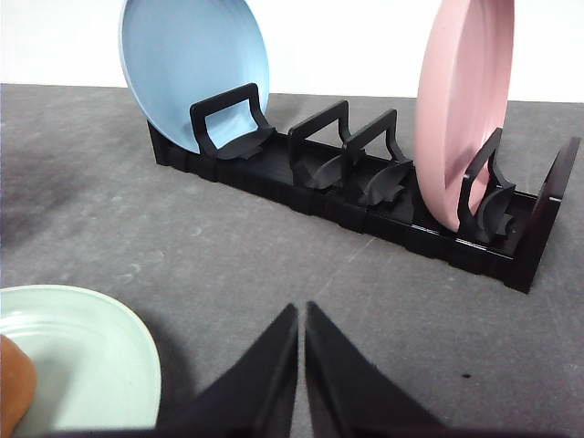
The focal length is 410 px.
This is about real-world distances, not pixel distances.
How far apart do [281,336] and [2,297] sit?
0.253 meters

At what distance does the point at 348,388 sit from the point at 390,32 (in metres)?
0.659

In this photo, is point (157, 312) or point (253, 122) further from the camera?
point (253, 122)

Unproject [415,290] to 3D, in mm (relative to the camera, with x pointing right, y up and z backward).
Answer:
(85, -53, -303)

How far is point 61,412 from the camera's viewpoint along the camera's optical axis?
22.2cm

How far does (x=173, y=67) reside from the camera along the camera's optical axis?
0.445 metres

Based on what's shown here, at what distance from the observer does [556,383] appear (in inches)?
9.37

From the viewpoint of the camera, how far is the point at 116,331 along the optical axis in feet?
0.836

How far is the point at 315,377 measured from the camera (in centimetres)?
9.5

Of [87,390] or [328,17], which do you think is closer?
[87,390]

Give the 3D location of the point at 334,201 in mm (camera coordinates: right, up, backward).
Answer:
(31, 15, -368)

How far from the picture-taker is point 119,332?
0.254 metres

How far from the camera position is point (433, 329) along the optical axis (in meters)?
0.273

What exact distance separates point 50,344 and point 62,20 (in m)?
0.675

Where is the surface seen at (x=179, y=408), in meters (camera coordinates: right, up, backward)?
(-0.066, -0.105, -0.229)

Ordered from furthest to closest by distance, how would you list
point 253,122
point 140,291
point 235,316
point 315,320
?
point 253,122
point 140,291
point 235,316
point 315,320

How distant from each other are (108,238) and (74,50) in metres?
0.550

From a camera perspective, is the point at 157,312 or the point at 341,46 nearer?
the point at 157,312

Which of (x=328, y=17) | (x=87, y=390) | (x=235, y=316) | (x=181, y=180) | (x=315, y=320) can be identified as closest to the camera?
(x=315, y=320)

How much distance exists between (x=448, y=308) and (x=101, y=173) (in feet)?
1.278

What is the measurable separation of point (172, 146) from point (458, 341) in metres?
0.350

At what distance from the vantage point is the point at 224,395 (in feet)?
0.250

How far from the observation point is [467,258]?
31.8 centimetres
